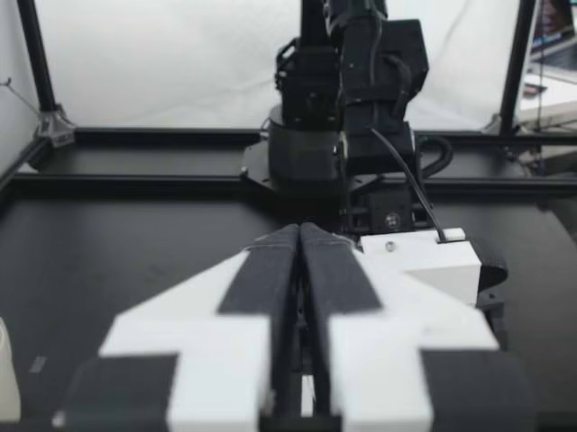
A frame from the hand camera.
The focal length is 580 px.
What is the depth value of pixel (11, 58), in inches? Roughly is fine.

approximately 28in

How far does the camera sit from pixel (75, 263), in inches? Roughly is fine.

approximately 25in

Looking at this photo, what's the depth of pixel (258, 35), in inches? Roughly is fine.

approximately 36in

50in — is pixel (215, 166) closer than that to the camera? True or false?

true

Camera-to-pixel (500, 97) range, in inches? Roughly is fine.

approximately 36in

